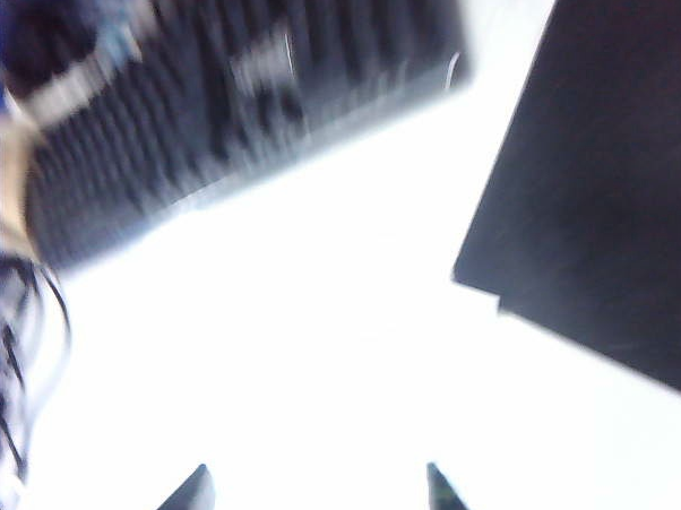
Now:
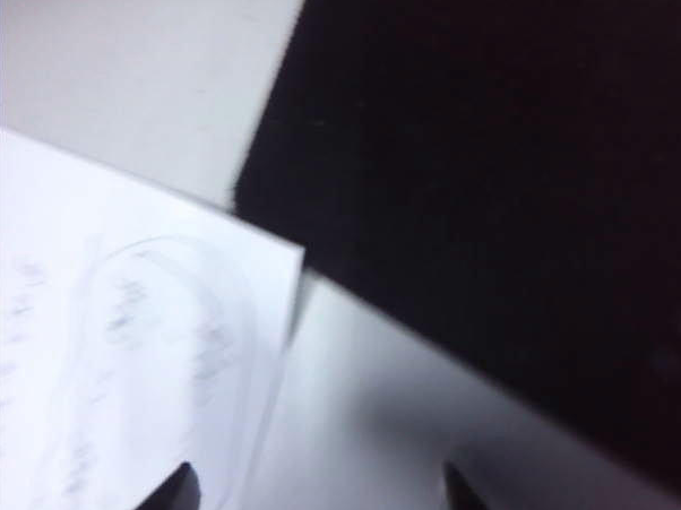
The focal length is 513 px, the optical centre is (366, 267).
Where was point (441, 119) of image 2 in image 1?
[582, 227]
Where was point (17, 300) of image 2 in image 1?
[313, 343]
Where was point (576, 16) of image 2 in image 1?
[653, 174]
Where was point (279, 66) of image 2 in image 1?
[485, 203]
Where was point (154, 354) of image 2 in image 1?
[406, 369]
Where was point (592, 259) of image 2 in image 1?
[675, 296]
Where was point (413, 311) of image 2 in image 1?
[572, 332]
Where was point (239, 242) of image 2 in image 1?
[461, 299]
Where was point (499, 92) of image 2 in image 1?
[614, 212]
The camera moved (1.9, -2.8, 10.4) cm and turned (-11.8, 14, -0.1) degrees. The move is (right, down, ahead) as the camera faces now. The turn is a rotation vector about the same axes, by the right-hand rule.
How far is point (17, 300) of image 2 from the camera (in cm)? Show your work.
In image 1: (313, 343)
Lens distortion: small
With the camera's turn undone = (313, 343) rotated by (11.8, -14, 0.1) degrees = (181, 237)
Shift in x = 181 - 17 = 164 px
Pixels from centre = 181 - 366 = -185 px
Depth = (focal length × move right - pixels from centre × move ahead) / shift = (513 × 1.9 - (-185) × 10.4) / 164 = (974.7 - (-1924)) / 164 = 2898.7 / 164 = 17.7 cm
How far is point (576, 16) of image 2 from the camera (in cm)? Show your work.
In image 1: (653, 174)
Lens distortion: small
With the camera's turn undone = (653, 174) rotated by (11.8, -14, 0.1) degrees = (517, 74)
Shift in x = 517 - 576 = -59 px
Pixels from centre = 517 - 366 = 151 px
Depth = (focal length × move right - pixels from centre × move ahead) / shift = (513 × 1.9 - 151 × 10.4) / (-59) = (974.7 - 1570.4) / (-59) = -595.7 / (-59) = 10.1 cm
